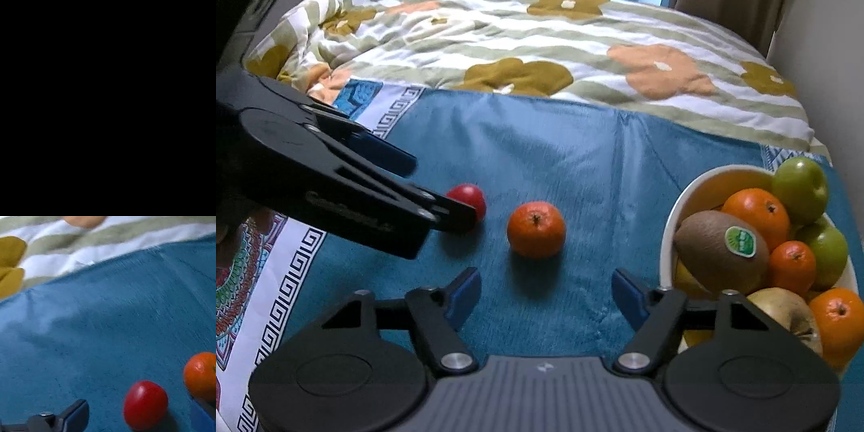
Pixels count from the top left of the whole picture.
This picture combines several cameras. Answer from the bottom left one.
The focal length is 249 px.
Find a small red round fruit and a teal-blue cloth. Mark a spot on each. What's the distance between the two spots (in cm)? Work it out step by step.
Small red round fruit: at (145, 405), depth ≈ 15.5 cm
Teal-blue cloth: at (95, 316), depth ≈ 21.6 cm
Offset in the image plane ≈ 7.7 cm
Depth offset = 21.6 - 15.5 = 6.1 cm
Distance = √(offset in the image plane² + depth offset²) = √(7.7² + 6.1²) = 9.8 cm
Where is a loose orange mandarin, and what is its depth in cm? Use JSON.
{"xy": [207, 376], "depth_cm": 17.6}
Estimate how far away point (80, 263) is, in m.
0.51
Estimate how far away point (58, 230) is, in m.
0.55
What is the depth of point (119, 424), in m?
0.17
